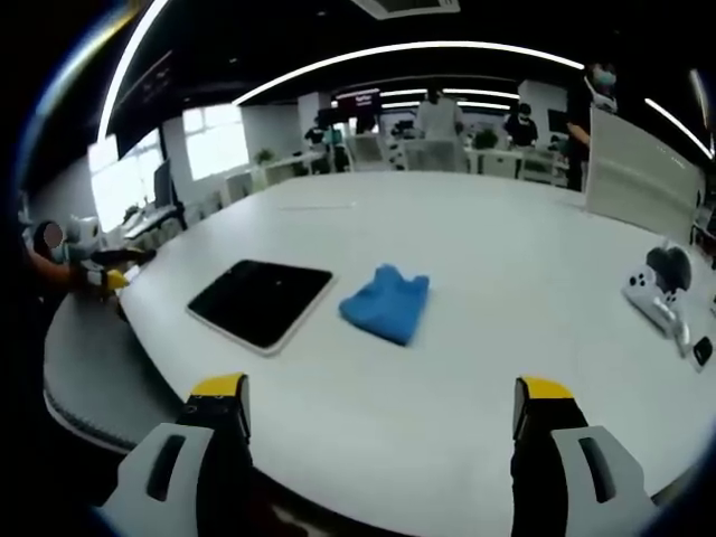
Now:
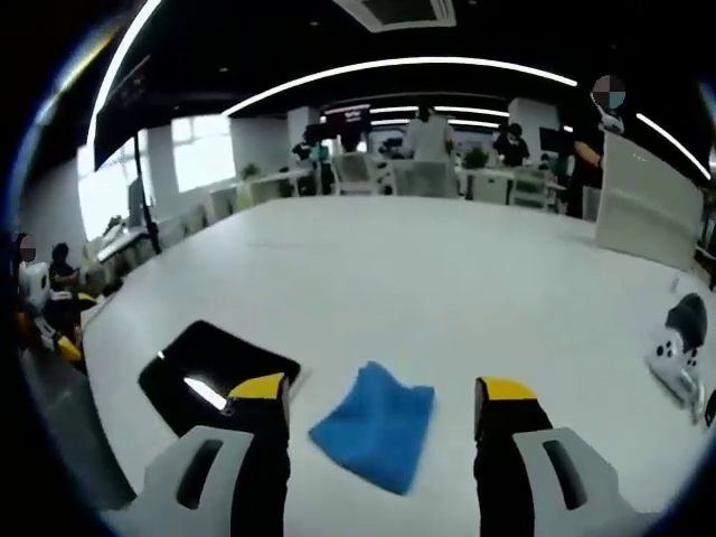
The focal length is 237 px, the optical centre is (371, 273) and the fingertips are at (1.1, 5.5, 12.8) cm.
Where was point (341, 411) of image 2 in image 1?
[362, 292]
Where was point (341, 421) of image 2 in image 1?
[362, 298]
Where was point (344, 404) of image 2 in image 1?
[364, 288]
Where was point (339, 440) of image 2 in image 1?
[360, 309]
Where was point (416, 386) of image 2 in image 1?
[416, 277]
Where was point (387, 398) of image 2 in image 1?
[395, 286]
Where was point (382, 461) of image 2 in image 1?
[389, 321]
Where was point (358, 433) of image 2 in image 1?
[373, 305]
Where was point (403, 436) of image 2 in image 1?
[406, 306]
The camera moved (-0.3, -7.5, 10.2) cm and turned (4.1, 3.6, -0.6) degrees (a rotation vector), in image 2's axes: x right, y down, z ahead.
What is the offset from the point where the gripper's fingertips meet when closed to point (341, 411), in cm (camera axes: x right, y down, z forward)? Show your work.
In image 1: (362, 292)
Lens distortion: too large to triangulate
Depth ~ 18.1 cm
Right of the camera ~ -2.6 cm
Down from the camera ~ 12.0 cm
From the fingertips = (right, down, depth) - fingertips = (-2.6, 12.0, 18.1) - (1.1, 5.5, 12.8) = (-3.7, 6.5, 5.3) cm
Would closing now pinch that exact spot? no
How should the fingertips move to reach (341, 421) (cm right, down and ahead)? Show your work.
In image 1: (362, 298)
Lens distortion: too large to triangulate
Depth ~ 17.3 cm
Right of the camera ~ -2.5 cm
Down from the camera ~ 12.6 cm
From the fingertips = (right, down, depth) - fingertips = (-2.5, 12.6, 17.3) - (1.1, 5.5, 12.8) = (-3.6, 7.1, 4.5) cm
Would closing now pinch that exact spot? no
